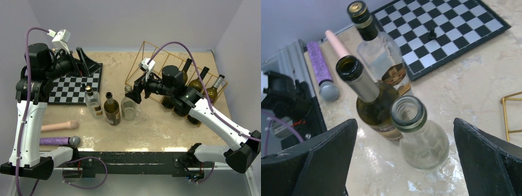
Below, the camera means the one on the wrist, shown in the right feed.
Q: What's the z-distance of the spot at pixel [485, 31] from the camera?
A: 484 mm
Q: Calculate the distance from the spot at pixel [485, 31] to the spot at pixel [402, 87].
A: 292 mm
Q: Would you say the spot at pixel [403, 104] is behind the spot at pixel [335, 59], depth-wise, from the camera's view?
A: no
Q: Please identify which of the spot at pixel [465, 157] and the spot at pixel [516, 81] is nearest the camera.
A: the spot at pixel [465, 157]
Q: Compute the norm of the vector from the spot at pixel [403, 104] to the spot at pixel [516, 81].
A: 407 mm
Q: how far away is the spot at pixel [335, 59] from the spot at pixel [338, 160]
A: 544 mm
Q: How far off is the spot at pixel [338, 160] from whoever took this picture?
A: 111 mm
